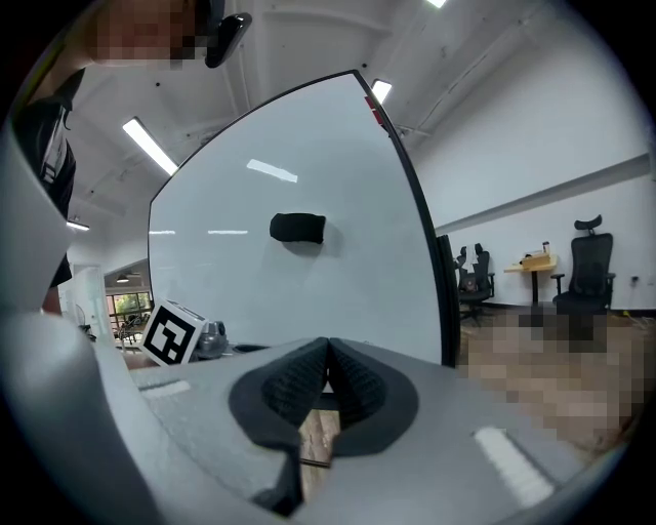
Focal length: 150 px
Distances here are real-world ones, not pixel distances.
How long would a straight line from the spot at (284, 209) to the spot at (195, 197) be? No need to be exact. Don't use digits.
Answer: forty-one centimetres
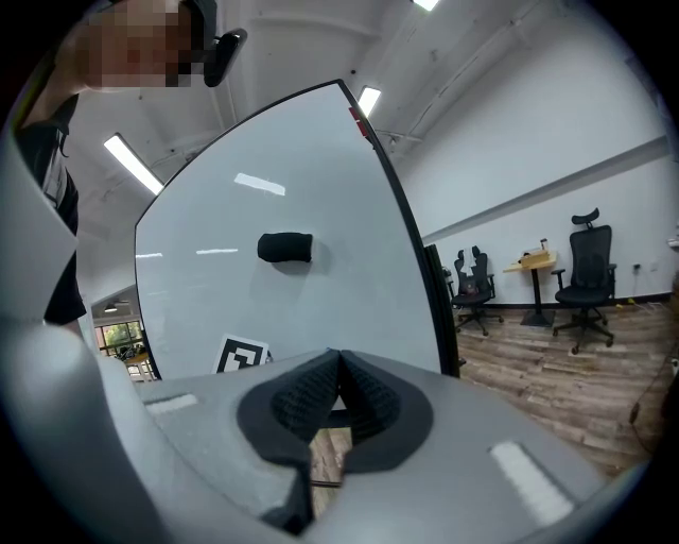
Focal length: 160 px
How long would a straight line from the spot at (275, 253) to the spot at (361, 146) be? No need to be exact. Don't use digits.
Answer: thirty-one centimetres
